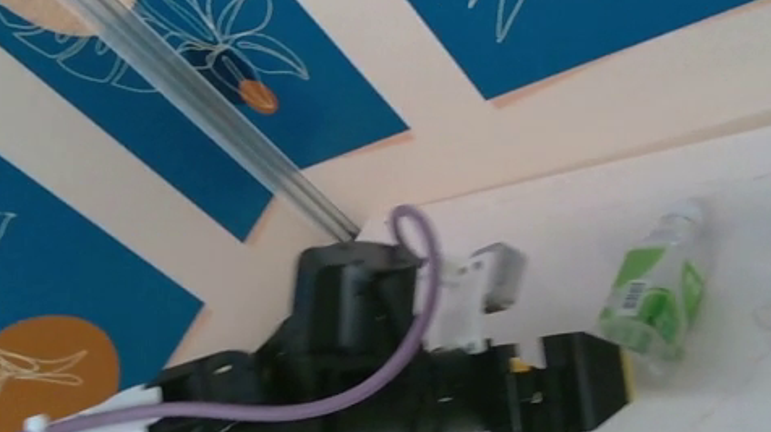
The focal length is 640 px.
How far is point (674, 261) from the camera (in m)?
0.51
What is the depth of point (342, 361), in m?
0.36
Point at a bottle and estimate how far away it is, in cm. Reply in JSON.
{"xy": [648, 314], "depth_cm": 48.5}
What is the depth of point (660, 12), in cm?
55.7
